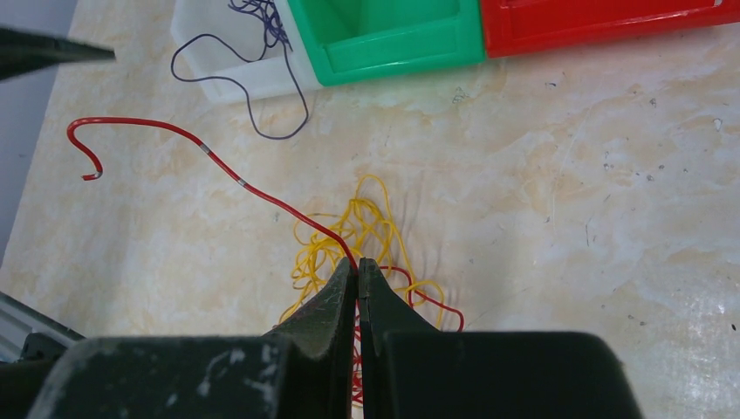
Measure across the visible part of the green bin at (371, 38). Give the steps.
Physical size ~ 12.1 cm
Opposite edges: (303, 42), (483, 42)
Size in pixels = 483 - 303 = 180 px
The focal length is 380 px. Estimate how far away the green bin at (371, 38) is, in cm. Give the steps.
Depth = focal length * physical size / size in pixels = 380 * 12.1 / 180 = 25.5 cm
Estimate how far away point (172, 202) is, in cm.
38.8
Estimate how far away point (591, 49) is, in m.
0.224
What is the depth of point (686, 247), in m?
0.186
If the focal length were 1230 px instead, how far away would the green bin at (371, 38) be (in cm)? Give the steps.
Depth = focal length * physical size / size in pixels = 1230 * 12.1 / 180 = 82.7 cm
